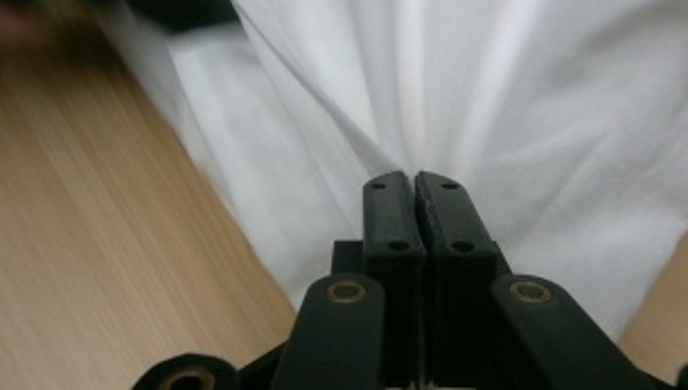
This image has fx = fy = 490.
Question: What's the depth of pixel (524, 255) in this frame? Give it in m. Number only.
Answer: 0.14

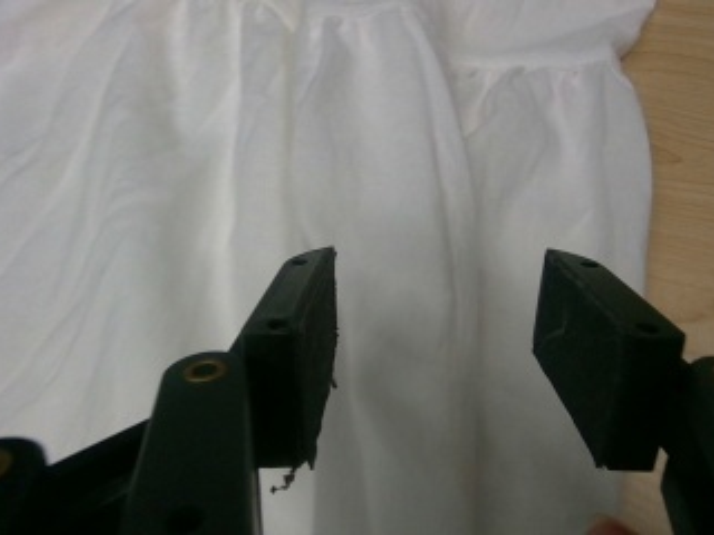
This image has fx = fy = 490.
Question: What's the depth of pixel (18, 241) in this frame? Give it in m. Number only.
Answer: 0.20

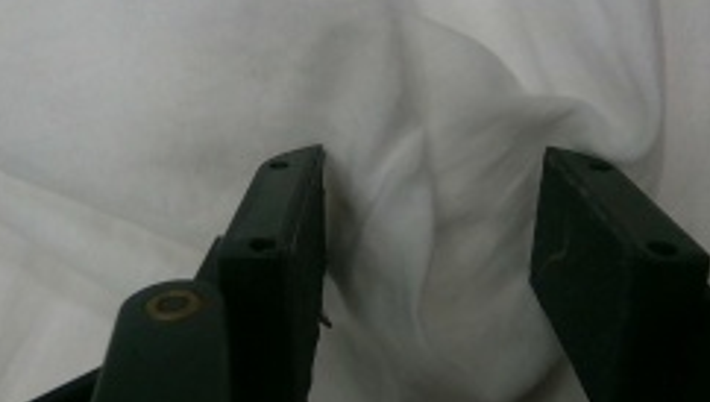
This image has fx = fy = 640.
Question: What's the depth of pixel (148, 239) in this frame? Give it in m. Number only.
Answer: 0.15

